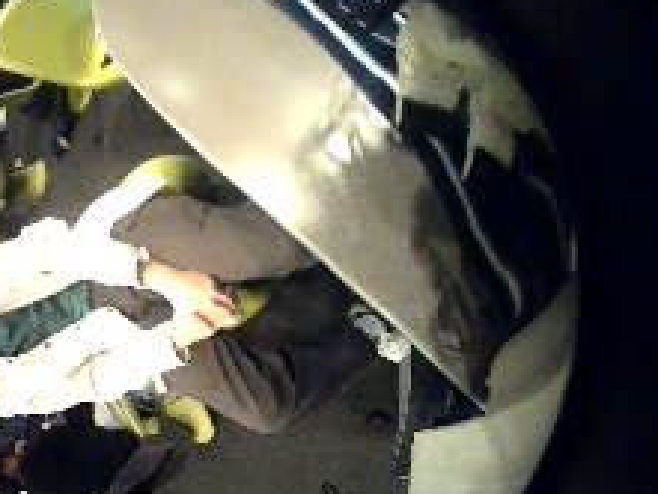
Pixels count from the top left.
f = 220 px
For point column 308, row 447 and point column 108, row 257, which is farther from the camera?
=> Point column 308, row 447, by depth.
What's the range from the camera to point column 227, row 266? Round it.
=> That's 14 inches.
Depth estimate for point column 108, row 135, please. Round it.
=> Maybe 33 inches.
